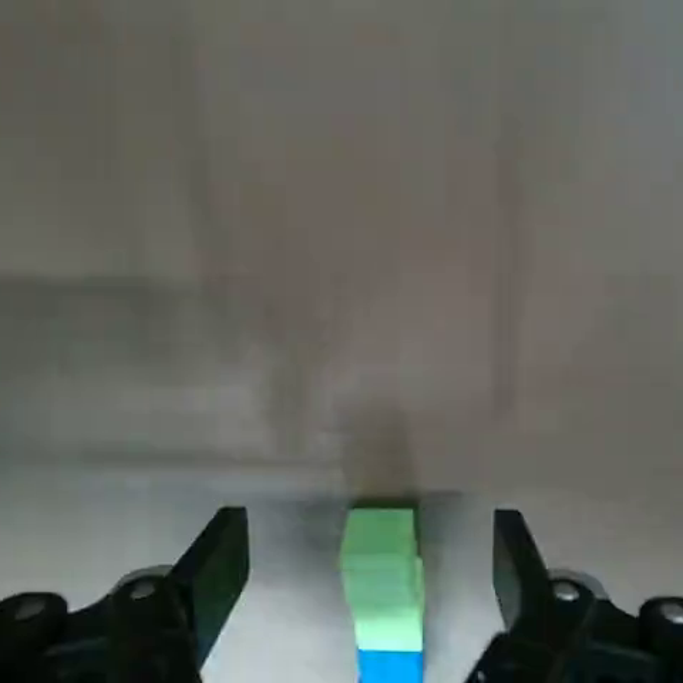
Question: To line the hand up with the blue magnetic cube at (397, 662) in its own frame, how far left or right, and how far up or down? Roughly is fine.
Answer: 0.01 m to the right, 0.05 m down.

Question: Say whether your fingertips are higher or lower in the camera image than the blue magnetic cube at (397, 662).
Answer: Higher.

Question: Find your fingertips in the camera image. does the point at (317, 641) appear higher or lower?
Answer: Lower.

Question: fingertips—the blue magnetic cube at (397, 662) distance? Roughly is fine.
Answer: ~0.05 m.

